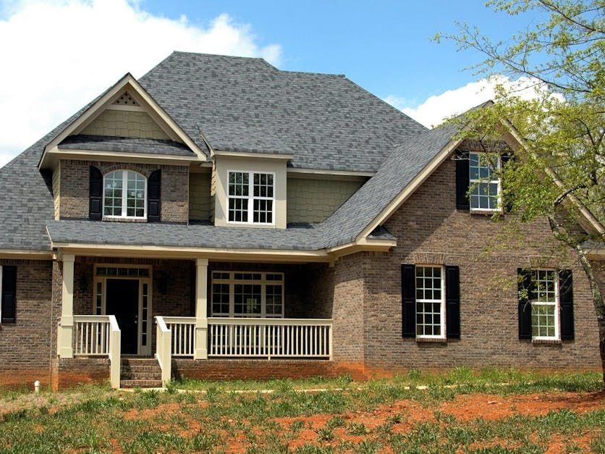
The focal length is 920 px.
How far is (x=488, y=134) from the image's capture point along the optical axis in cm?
1744

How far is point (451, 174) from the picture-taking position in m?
22.8

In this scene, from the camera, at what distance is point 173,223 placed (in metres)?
23.7

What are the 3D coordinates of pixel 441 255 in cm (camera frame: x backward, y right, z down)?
(-2244, 337, 68)

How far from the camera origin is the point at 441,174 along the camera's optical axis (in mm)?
22754

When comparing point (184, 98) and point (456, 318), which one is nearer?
point (456, 318)

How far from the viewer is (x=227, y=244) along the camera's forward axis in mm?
22326

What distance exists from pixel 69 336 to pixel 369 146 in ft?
35.2

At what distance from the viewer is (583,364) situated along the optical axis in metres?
23.2

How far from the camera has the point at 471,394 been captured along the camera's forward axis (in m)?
16.9

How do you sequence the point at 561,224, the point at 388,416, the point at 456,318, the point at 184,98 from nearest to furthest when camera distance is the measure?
the point at 388,416, the point at 561,224, the point at 456,318, the point at 184,98

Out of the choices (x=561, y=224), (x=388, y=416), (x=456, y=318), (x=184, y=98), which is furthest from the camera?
(x=184, y=98)

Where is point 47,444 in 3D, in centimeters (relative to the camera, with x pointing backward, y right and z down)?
(-1224, -344, 294)

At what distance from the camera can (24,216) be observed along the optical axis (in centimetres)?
2330

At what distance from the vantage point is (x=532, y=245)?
1965 cm

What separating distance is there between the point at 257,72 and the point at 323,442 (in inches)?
758

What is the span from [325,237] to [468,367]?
15.9 feet

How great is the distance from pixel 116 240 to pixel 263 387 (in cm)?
506

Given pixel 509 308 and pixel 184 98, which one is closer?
pixel 509 308

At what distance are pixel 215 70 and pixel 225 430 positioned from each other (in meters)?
17.8

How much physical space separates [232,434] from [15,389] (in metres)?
11.3

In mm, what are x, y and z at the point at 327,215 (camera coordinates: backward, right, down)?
(-25821, 697, -325)

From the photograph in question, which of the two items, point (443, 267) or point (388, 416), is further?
point (443, 267)
